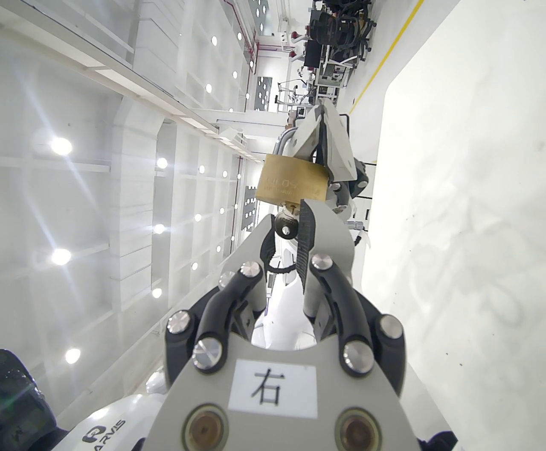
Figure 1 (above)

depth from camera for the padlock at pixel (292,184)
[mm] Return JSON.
{"estimate_mm": 176}

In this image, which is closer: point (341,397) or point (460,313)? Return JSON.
{"estimate": "point (341,397)"}

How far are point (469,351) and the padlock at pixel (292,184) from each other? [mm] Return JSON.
{"estimate_mm": 307}

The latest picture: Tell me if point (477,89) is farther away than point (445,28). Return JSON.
{"estimate": false}

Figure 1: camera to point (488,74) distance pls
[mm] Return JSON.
{"estimate_mm": 230}

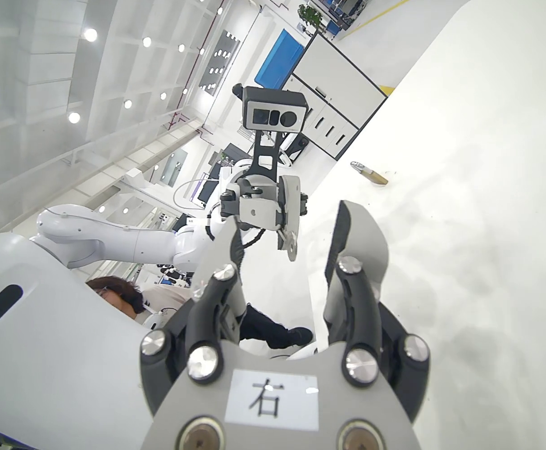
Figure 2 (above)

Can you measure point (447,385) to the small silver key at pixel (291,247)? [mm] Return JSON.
{"estimate_mm": 189}

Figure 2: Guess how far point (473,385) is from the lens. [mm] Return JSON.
{"estimate_mm": 156}

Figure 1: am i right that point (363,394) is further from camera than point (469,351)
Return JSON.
{"estimate": false}

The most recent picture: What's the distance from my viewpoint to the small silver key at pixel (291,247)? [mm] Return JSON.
{"estimate_mm": 257}

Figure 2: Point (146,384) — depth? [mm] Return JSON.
{"estimate_mm": 70}

